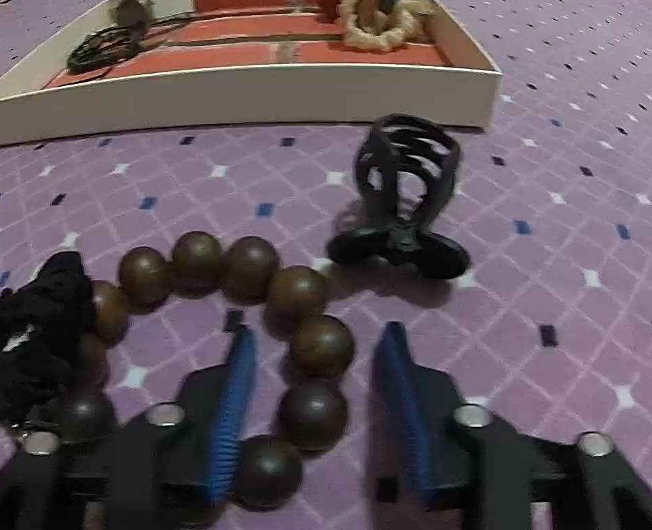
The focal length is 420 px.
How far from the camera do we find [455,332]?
0.430ft

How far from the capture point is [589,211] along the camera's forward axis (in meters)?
0.169

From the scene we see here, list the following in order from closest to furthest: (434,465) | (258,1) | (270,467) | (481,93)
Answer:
(434,465), (270,467), (481,93), (258,1)

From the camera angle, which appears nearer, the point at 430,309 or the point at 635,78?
the point at 430,309

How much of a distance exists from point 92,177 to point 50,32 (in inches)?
16.68

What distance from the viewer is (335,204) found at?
0.560 feet

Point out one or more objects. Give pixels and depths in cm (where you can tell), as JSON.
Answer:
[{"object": "white tray", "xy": [239, 100], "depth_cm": 20.3}, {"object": "brown wooden bead bracelet", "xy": [260, 318]}, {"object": "black scrunchie", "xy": [24, 346], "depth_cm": 9.2}]

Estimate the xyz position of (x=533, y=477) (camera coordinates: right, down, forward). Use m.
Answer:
(0.038, 0.040, 0.064)

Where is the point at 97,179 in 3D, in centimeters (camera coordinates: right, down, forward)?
(-11.3, -4.1, 18.4)

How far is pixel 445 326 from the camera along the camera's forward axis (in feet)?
0.435

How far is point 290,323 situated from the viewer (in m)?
0.125

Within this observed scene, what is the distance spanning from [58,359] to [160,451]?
51 mm

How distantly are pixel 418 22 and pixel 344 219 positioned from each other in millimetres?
242

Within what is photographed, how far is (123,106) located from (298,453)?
19.9 centimetres

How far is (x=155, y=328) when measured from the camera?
13.2cm

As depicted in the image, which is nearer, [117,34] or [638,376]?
[638,376]

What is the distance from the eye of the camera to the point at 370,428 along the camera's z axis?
0.111 m

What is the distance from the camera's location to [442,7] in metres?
0.275
